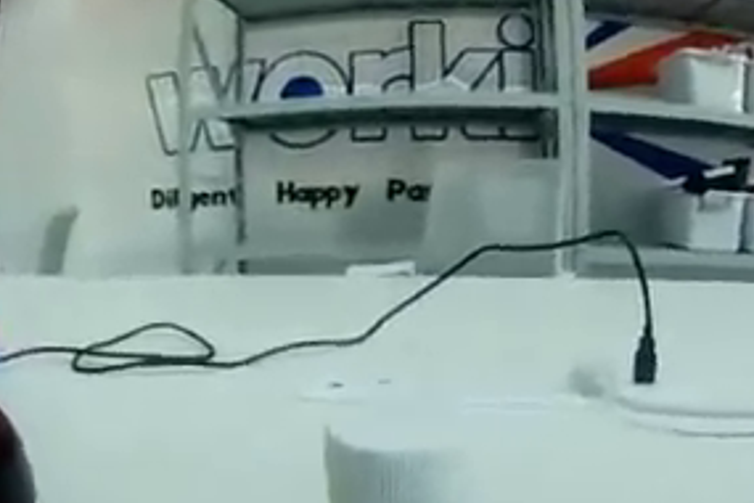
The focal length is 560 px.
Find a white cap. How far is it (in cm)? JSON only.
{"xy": [392, 464], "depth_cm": 8.9}
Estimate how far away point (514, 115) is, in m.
2.39
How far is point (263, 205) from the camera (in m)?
2.67
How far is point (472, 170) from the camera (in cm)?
175.6
